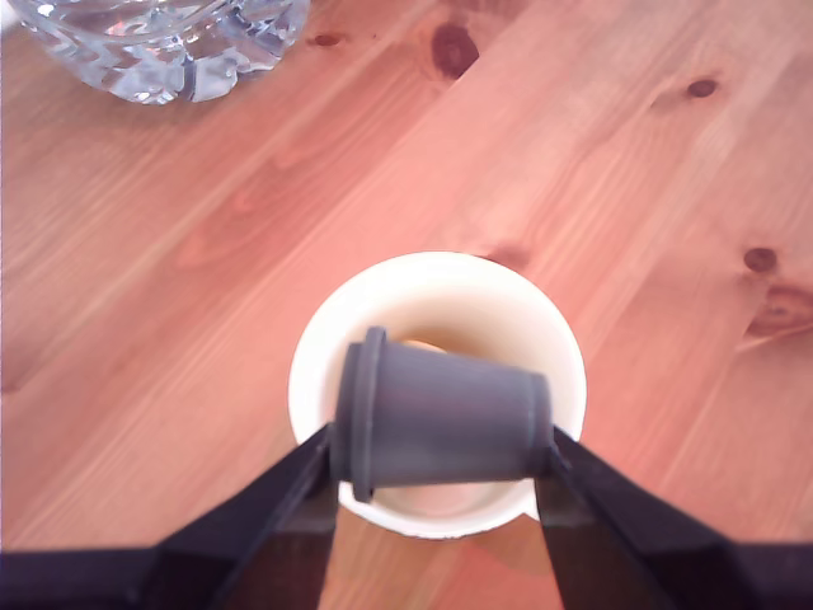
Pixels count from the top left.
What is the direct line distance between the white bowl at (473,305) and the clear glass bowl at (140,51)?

205 mm

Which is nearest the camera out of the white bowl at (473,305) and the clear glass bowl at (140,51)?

the white bowl

